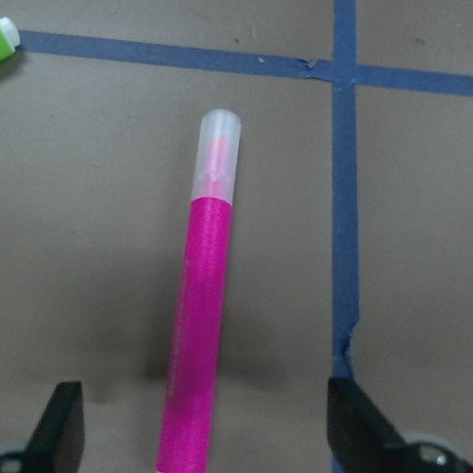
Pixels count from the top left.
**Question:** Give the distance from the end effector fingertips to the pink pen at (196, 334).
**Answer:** Looks like 2.1 cm.

